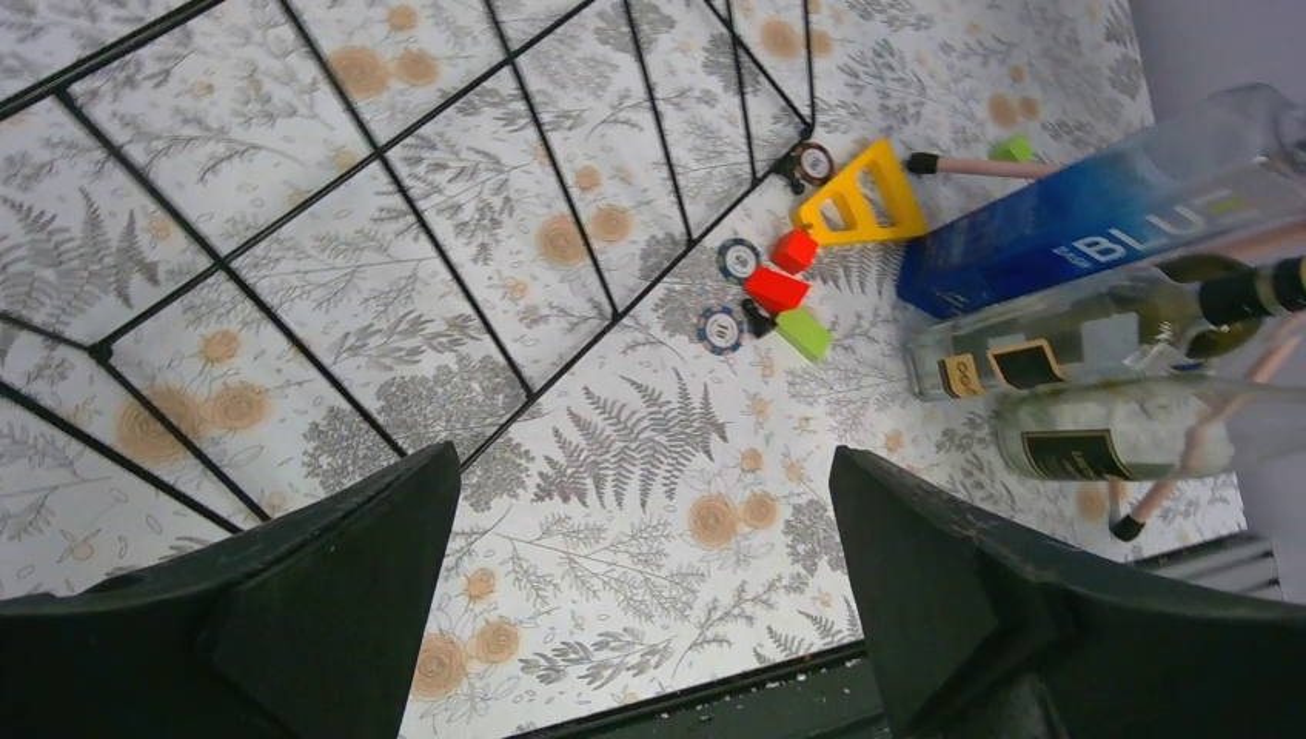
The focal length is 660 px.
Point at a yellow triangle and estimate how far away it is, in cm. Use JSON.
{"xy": [841, 191], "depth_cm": 57.3}
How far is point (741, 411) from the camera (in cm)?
52.5
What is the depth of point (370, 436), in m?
0.43
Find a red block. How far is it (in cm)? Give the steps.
Pixel: (776, 291)
Opposite edges: (756, 269), (797, 307)
Span in the image = √((797 - 756)² + (307 - 269)²) = 56 px
Physical span ≈ 4.6 cm
Depth = focal length · physical span / span in the image = 660 · 4.6 / 56 = 54.2 cm
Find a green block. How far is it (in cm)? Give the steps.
Pixel: (800, 327)
Opposite edges: (785, 313), (824, 352)
Span in the image = √((824 - 785)² + (352 - 313)²) = 55 px
Physical span ≈ 4.6 cm
Depth = focal length · physical span / span in the image = 660 · 4.6 / 55 = 55.2 cm
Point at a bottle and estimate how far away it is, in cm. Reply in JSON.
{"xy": [1198, 180], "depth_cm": 37.0}
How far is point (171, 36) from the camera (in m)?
0.42
